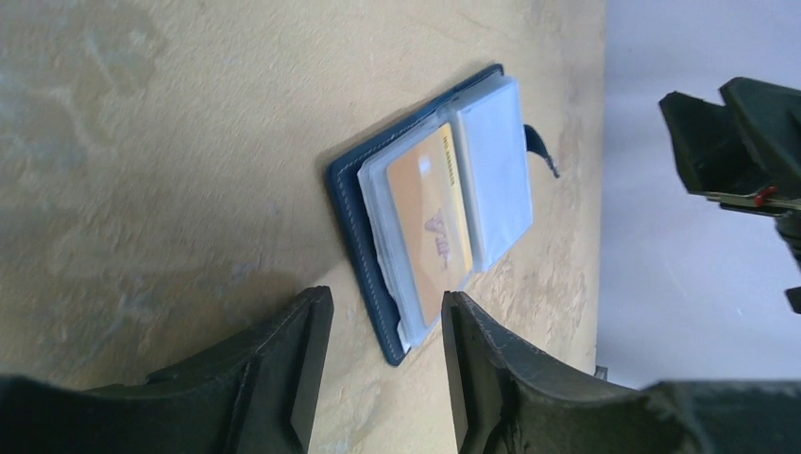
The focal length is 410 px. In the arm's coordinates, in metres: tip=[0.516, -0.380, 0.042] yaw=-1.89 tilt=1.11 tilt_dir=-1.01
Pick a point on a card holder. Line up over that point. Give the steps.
Card holder: at (343, 169)
Where the gripper would land: (338, 286)
Offset right in the picture: about -0.003 m
Offset up in the picture: about 0.045 m
Picture right, in the arm's axes = (cos(yaw), sin(yaw)) = (cos(-1.89), sin(-1.89)) = (-0.314, -0.949)
Picture up, in the arm's axes = (-sin(yaw), cos(yaw)) = (0.949, -0.314)
Move = offset right * picture right + offset up * picture up = -0.003 * (-0.314, -0.949) + 0.045 * (0.949, -0.314) = (0.044, -0.011) m
New position = tip + move = (0.516, -0.380) + (0.044, -0.011) = (0.560, -0.391) m
Distance to move = sqrt(0.044^2 + (-0.011)^2) = 0.045 m
Lined up before the move (within 0.02 m)? 0.045 >= 0.02, so no
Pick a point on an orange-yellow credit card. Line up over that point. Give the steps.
Orange-yellow credit card: at (424, 172)
Where the gripper would land: (338, 286)
Offset right in the picture: about 0.043 m
Offset up in the picture: about 0.047 m
Picture right, in the arm's axes = (cos(yaw), sin(yaw)) = (cos(-1.89), sin(-1.89)) = (-0.314, -0.949)
Picture up, in the arm's axes = (-sin(yaw), cos(yaw)) = (0.949, -0.314)
Move = offset right * picture right + offset up * picture up = 0.043 * (-0.314, -0.949) + 0.047 * (0.949, -0.314) = (0.031, -0.056) m
New position = tip + move = (0.516, -0.380) + (0.031, -0.056) = (0.547, -0.436) m
Distance to move = sqrt(0.031^2 + (-0.056)^2) = 0.064 m
Lined up before the move (within 0.02 m)? 0.064 >= 0.02, so no
